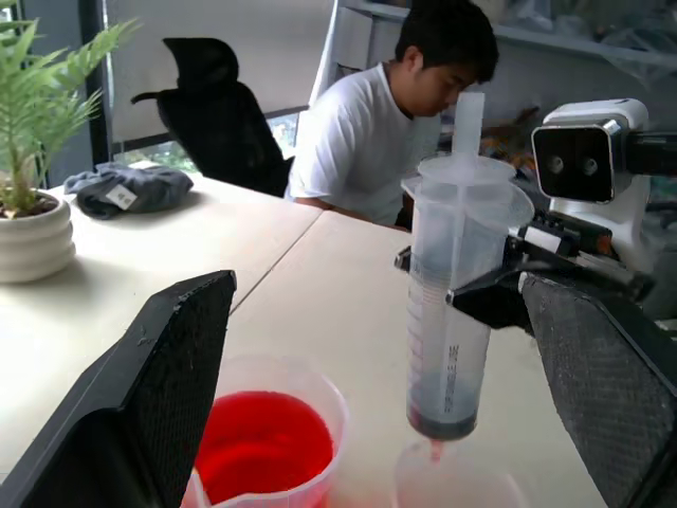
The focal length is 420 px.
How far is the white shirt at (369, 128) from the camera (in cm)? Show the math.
Real size ≈ 33.7 cm
Edges: (348, 208), (385, 73)
Apparent size = √((385 - 348)² + (208 - 73)²) = 140 px
Distance = focal length × real size / apparent size = 420 × 33.7 / 140 = 101.1 cm
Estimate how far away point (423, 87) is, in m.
0.94
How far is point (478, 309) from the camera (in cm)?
18.4
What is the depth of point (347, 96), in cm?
96.6
